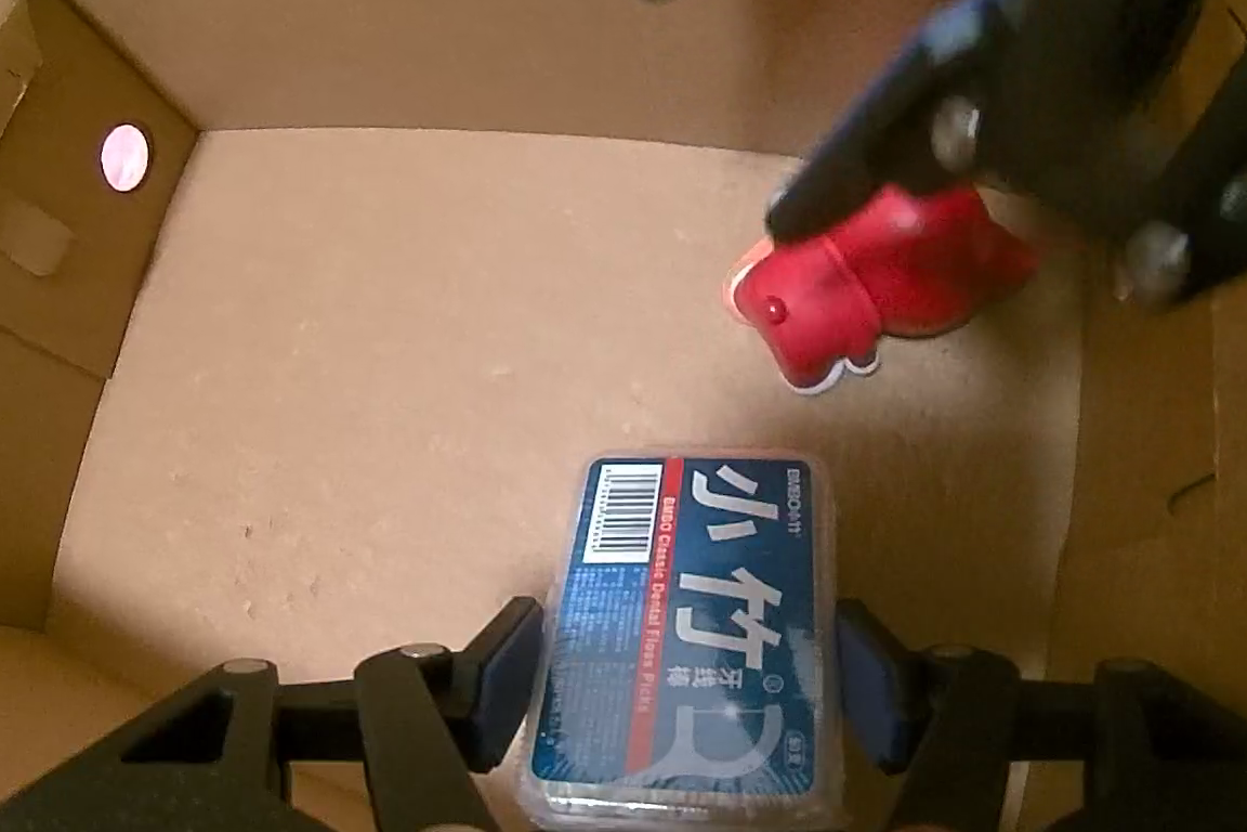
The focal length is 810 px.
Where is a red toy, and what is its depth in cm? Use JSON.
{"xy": [911, 267], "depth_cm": 18.1}
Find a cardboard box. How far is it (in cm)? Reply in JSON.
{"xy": [291, 399], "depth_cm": 23.2}
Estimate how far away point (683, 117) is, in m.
0.217
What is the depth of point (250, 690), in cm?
8.3
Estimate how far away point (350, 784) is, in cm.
19.8
